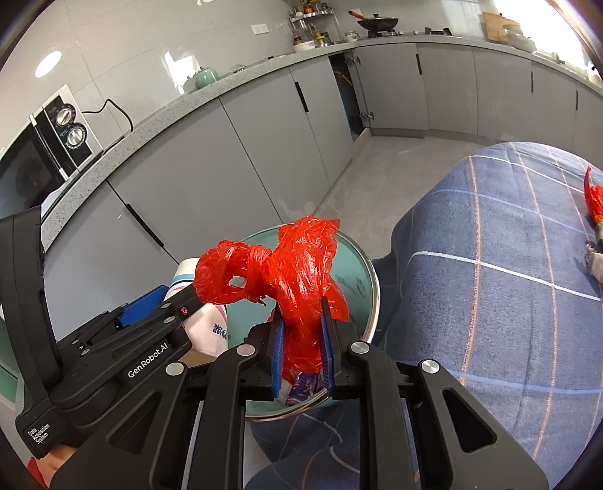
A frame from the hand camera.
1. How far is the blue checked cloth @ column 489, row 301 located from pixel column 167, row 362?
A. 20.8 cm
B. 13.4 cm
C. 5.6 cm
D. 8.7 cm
A.
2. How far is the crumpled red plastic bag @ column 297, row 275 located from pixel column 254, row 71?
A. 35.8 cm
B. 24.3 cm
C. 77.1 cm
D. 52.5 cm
C.
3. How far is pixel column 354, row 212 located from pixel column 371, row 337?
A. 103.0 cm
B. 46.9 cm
A.
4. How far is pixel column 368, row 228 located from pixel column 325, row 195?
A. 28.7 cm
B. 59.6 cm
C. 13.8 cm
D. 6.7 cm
A.
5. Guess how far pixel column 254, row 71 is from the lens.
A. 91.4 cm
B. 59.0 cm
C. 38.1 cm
B.
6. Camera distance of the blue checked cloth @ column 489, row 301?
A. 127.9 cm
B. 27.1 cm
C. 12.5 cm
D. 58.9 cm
C.
